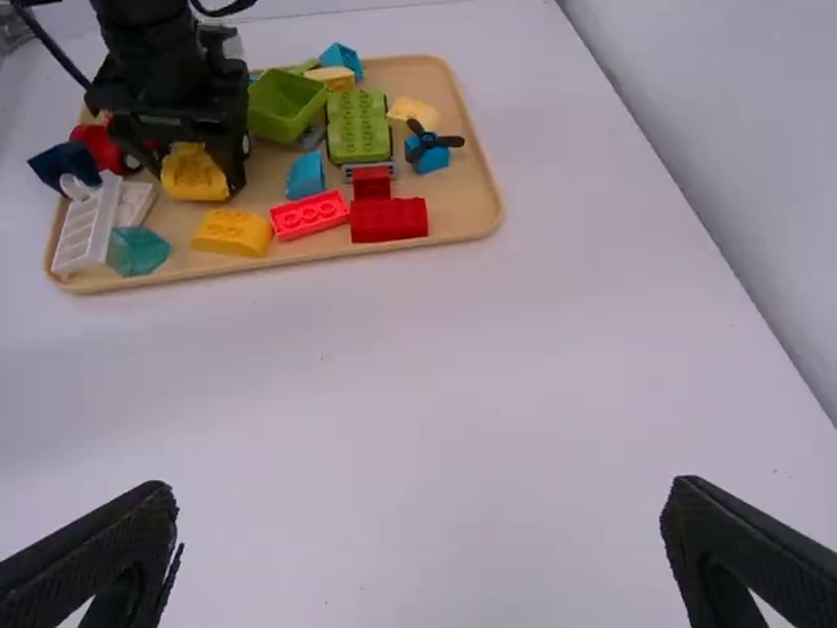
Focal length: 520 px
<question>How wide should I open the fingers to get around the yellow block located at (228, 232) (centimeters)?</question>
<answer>roughly 3.7 cm</answer>
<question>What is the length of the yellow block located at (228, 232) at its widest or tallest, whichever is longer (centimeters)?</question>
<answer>roughly 5.7 cm</answer>
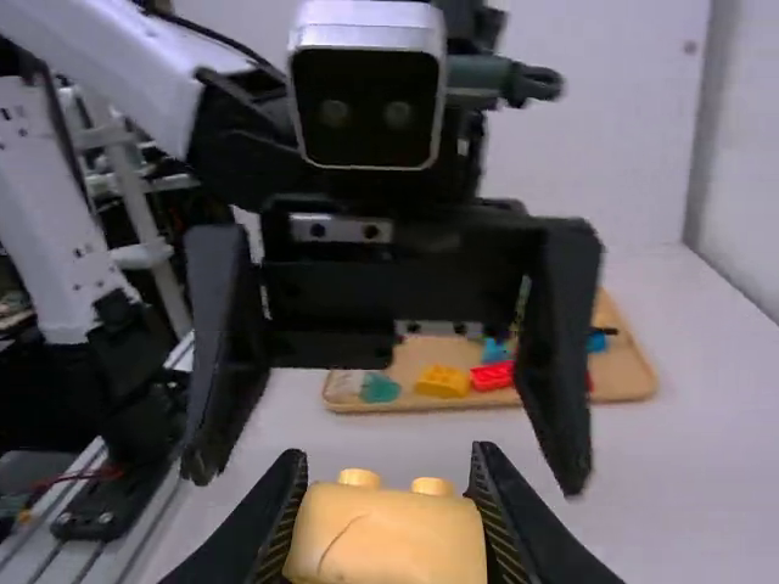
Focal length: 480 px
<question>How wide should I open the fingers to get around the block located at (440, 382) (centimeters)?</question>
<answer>roughly 3.8 cm</answer>
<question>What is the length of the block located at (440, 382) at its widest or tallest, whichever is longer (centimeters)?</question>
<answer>roughly 5.8 cm</answer>
